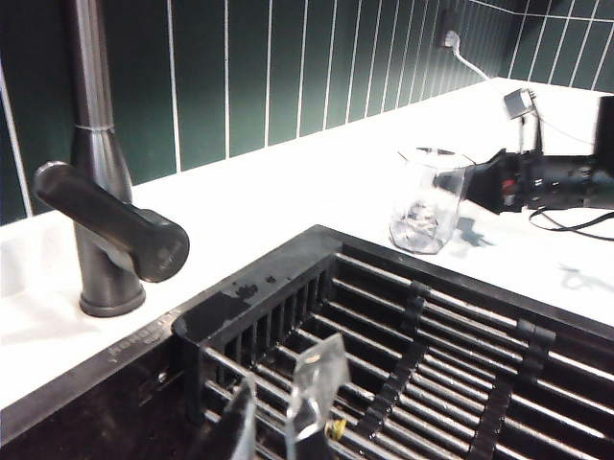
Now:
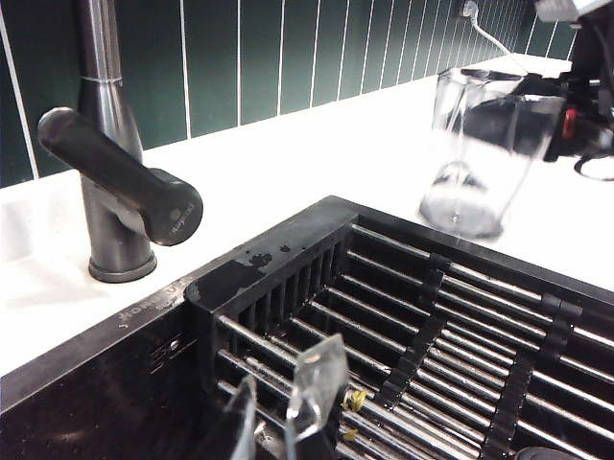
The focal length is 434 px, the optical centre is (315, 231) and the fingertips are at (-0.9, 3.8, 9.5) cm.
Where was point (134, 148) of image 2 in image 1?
[125, 190]
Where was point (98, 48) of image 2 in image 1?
[91, 99]
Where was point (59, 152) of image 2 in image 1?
[52, 202]
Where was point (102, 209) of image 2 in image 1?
[93, 247]
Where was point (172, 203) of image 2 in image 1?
[160, 243]
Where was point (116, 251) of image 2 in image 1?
[106, 287]
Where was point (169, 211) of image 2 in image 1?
[157, 250]
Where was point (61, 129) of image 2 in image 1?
[55, 181]
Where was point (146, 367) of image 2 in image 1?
[135, 399]
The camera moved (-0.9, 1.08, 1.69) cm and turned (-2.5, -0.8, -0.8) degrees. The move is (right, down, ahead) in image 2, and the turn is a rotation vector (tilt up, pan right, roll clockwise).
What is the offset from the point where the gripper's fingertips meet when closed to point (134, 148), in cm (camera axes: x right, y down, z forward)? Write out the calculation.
Match in image 1: (125, 190)
Lens distortion: small
Corrected for the turn = (125, 190) rotated by (2.5, 0.8, 0.8) degrees = (132, 168)
Shift in y = 168 - 148 = 20 px
Pixels from centre = 168 - 231 = -63 px
Depth = (focal length · move down - pixels from centre · move ahead) / shift = (434 · 1.08 - (-63) · 1.69) / 20 = (468.72 - (-106.47)) / 20 = 575.19 / 20 = 28.8 cm
Right of the camera = (x - centre x) · depth / focal length = (134 - 315) · 28.8 / 434 = -12.0 cm
Down from the camera = (y - centre y) · depth / focal length = (148 - 231) · 28.8 / 434 = -5.5 cm
Offset = (right, down, depth) - fingertips = (-12.0, -5.5, 28.8) - (-0.9, 3.8, 9.5) = (-11.1, -9.3, 19.3) cm
Between the fingers? no
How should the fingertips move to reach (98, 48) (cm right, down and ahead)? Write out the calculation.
Match in image 1: (91, 99)
Lens distortion: small
Corrected for the turn = (91, 99) rotated by (2.5, 0.8, 0.8) degrees = (97, 76)
Shift in y = 76 - 48 = 28 px
Pixels from centre = 76 - 231 = -155 px
Depth = (focal length · move down - pixels from centre · move ahead) / shift = (434 · 1.08 - (-155) · 1.69) / 28 = (468.72 - (-261.95)) / 28 = 730.67 / 28 = 26.1 cm
Right of the camera ≈ -12.9 cm
Down from the camera ≈ -10.9 cm
Offset = (right, down, depth) - fingertips = (-12.9, -10.9, 26.1) - (-0.9, 3.8, 9.5) = (-12.0, -14.7, 16.6) cm
Between the fingers? no
